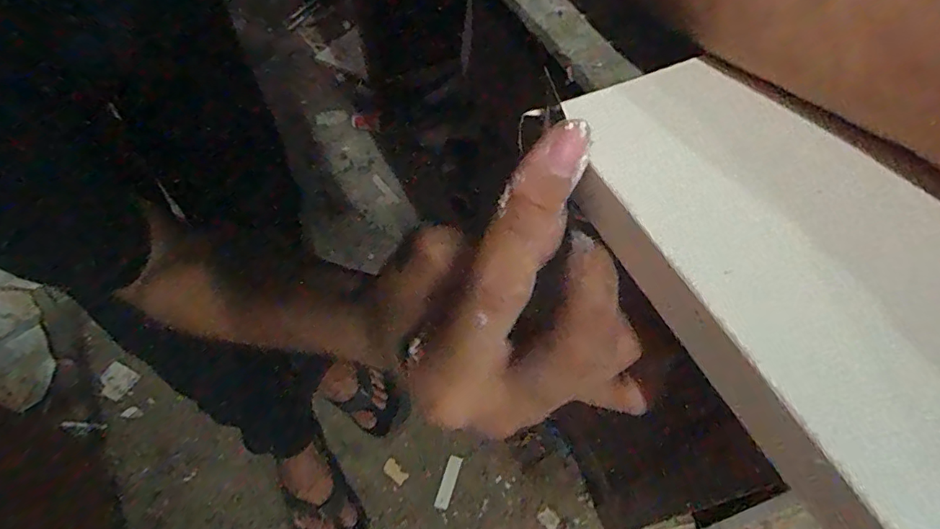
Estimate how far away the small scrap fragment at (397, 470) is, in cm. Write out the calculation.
Edges: (385, 462), (405, 481)
Actual span ≈ 4.8 cm
Span in the image = √((405 - 385)² + (481 - 462)²) = 28 px
Focal length ≈ 500 px
Distance = focal length × actual span / span in the image = 500 × 4.8 / 28 = 85.7 cm
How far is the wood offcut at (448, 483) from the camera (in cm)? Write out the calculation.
Edges: (456, 455), (439, 510)
Actual span ≈ 9.7 cm
Span in the image = √((456 - 439)² + (510 - 455)²) = 58 px
Distance = focal length × actual span / span in the image = 500 × 9.7 / 58 = 83.6 cm
